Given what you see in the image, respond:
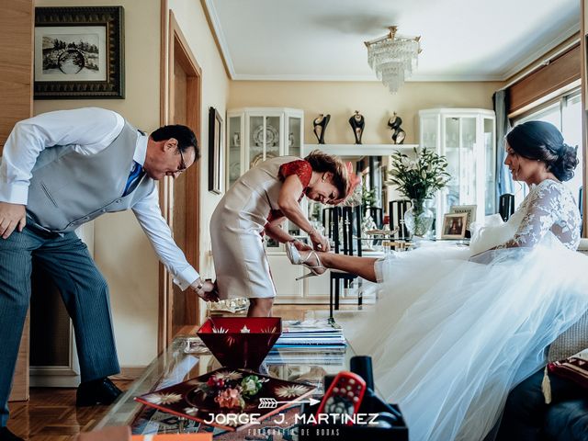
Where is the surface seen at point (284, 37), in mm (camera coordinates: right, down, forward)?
(-93, -1762, 4816)

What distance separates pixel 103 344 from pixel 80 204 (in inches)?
26.3

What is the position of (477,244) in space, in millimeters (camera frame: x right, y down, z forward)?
(798, 106, 2182)

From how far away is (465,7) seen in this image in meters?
4.17

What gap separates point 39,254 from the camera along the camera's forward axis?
2055 millimetres

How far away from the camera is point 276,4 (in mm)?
4094

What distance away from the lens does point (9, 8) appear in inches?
90.7

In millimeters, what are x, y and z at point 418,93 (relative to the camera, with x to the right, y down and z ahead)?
(1529, -1563, 6156)

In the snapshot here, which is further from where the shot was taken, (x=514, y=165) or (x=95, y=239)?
(x=95, y=239)

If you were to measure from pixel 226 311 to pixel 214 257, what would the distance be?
8.00 ft

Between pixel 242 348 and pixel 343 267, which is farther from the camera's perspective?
pixel 343 267

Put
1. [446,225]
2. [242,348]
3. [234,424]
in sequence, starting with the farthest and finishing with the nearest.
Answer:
[446,225] → [242,348] → [234,424]

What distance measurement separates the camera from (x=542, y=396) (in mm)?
1330

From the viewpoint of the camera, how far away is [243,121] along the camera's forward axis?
5859mm

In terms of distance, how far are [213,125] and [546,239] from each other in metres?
3.32

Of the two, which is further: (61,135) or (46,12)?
(46,12)

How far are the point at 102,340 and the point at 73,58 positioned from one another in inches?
57.4

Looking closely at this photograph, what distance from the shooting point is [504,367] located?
4.84ft

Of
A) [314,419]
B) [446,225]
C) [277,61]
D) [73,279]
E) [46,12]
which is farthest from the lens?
[277,61]

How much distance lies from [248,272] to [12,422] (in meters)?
1.12

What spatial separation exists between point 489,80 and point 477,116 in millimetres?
560

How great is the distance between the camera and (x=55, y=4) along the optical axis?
2.62 metres

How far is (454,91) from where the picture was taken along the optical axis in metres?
6.16
